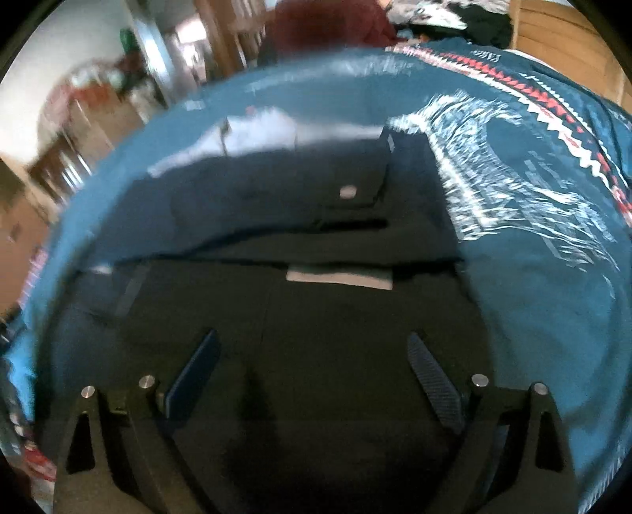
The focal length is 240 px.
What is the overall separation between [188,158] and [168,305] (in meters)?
0.281

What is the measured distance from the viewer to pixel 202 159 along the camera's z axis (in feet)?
1.035

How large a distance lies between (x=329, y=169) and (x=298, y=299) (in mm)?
144

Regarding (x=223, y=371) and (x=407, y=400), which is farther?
(x=223, y=371)

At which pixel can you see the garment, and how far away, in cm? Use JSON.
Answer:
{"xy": [336, 336], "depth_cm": 14.5}

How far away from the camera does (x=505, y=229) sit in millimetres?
160

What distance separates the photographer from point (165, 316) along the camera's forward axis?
6.83 inches

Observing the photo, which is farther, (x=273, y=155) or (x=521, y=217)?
(x=273, y=155)

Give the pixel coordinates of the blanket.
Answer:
[533,297]

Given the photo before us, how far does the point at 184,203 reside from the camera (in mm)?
254

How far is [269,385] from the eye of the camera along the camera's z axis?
132 mm

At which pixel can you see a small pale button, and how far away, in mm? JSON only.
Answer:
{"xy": [348, 192], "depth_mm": 212}

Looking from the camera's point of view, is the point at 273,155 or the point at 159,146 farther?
the point at 159,146

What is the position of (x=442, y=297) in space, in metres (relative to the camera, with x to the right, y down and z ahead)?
(0.085, 0.023, 0.145)

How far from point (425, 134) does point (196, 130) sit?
0.451 m

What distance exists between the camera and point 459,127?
240 millimetres

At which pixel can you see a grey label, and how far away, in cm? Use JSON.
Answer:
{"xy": [339, 277], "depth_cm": 17.0}

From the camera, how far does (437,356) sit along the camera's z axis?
82 mm

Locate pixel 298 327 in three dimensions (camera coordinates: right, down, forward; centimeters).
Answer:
(-1.0, 4.1, 15.2)

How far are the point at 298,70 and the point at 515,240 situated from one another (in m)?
0.776

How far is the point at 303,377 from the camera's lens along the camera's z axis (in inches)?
5.21
